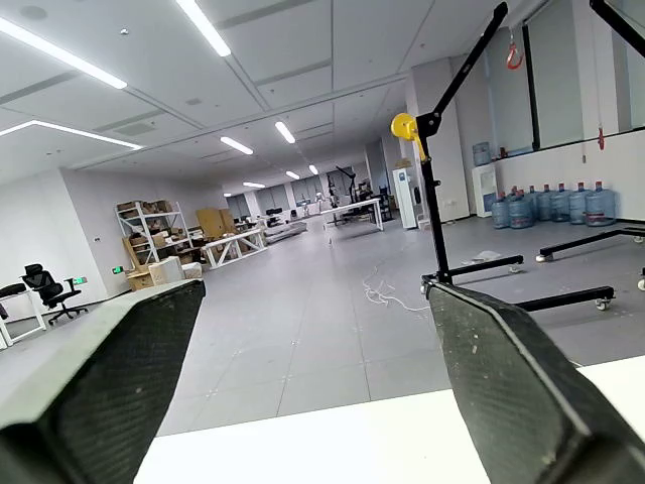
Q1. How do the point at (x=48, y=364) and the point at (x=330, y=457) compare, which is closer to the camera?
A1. the point at (x=48, y=364)

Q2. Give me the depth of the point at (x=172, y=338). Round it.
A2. 3 in

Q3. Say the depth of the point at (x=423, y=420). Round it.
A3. 15 in

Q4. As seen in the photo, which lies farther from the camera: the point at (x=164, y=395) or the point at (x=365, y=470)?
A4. the point at (x=365, y=470)

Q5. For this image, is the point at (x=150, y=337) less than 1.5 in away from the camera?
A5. no

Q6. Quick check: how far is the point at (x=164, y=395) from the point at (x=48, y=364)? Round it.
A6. 1 in

